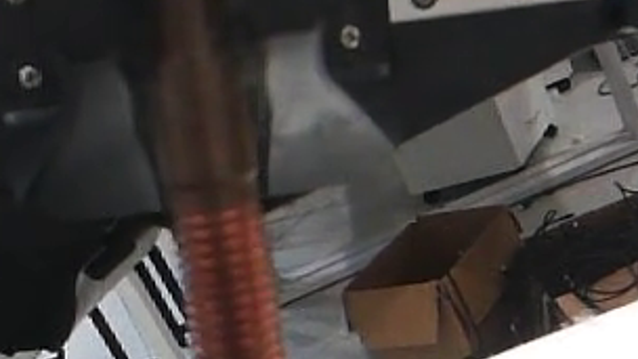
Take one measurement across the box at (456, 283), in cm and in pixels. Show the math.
Actual size: about 37.0 cm
Edges: (359, 332), (513, 255)
Apparent size = sqrt((513 - 359)^2 + (332 - 255)^2) = 172 px
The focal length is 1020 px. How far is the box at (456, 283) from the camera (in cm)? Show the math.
Depth = focal length * actual size / apparent size = 1020 * 37.0 / 172 = 219.4 cm
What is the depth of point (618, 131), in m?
3.06
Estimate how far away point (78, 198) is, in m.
0.15
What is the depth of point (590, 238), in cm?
205.2
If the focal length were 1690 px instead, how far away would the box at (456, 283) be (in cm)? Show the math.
Depth = focal length * actual size / apparent size = 1690 * 37.0 / 172 = 363.5 cm
